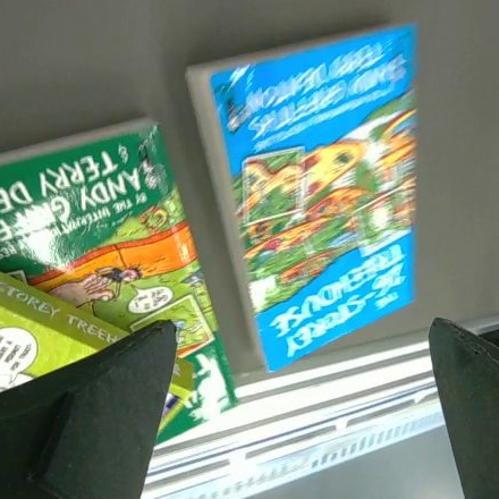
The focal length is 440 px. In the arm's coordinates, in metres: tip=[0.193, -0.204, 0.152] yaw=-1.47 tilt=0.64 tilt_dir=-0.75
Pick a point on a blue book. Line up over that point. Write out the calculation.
Blue book: at (309, 125)
Spot straight below the gripper: (189, 214)
Offset right in the picture ≈ 0.064 m
Offset up in the picture ≈ 0.048 m
Picture right, in the arm's axes = (cos(yaw), sin(yaw)) = (cos(-1.47), sin(-1.47)) = (0.101, -0.995)
Picture up, in the arm's axes = (-sin(yaw), cos(yaw)) = (0.995, 0.101)
Move = offset right * picture right + offset up * picture up = 0.064 * (0.101, -0.995) + 0.048 * (0.995, 0.101) = (0.054, -0.059) m
New position = tip + move = (0.193, -0.204) + (0.054, -0.059) = (0.247, -0.263) m
Distance to move = sqrt(0.054^2 + (-0.059)^2) = 0.080 m
Already lined up (within 0.02 m)? 0.080 >= 0.02, so no
